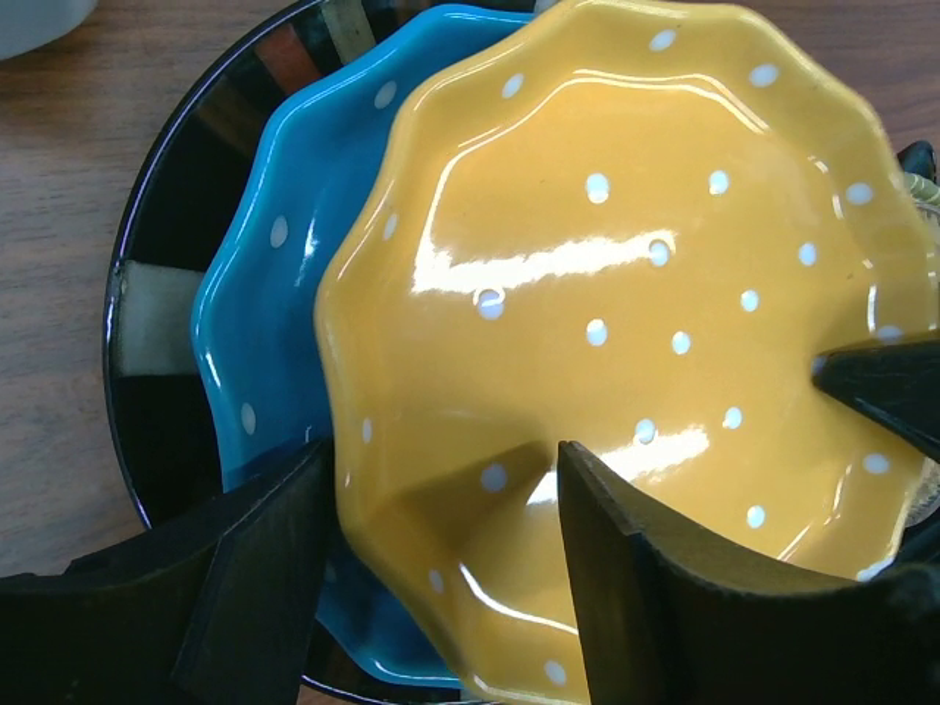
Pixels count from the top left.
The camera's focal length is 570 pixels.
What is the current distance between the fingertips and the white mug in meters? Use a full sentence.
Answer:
The Euclidean distance from the gripper fingertips to the white mug is 0.130 m.
